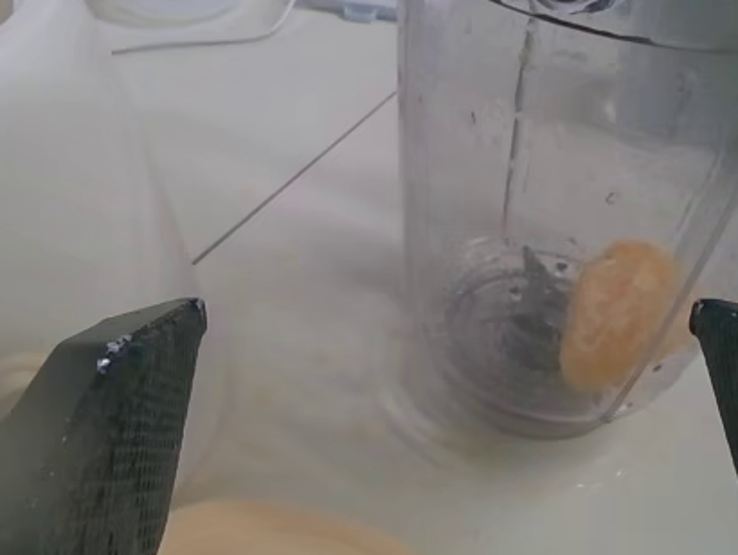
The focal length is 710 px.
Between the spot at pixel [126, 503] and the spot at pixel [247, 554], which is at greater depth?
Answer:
Farther: the spot at pixel [247, 554]
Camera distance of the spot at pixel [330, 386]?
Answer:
I'd say 268 millimeters.
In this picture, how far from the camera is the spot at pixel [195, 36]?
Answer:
472 millimeters.
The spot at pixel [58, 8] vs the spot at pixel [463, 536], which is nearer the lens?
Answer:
The closer one is the spot at pixel [58, 8].
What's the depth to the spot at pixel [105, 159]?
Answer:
It's about 171 millimeters away.
